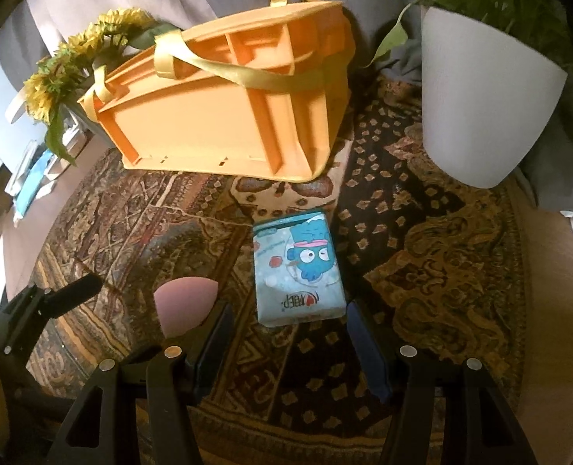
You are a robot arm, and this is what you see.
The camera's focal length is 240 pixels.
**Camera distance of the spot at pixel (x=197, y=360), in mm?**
The spot at pixel (x=197, y=360) sits about 71 millimetres away.

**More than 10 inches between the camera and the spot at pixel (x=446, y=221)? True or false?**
false

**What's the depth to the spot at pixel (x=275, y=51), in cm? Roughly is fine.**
The depth is 11 centimetres.

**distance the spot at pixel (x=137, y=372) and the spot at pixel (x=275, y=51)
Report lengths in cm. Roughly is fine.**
Around 17 centimetres, point to point.

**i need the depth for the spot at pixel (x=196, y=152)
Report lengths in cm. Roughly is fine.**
It's roughly 24 centimetres from the lens.

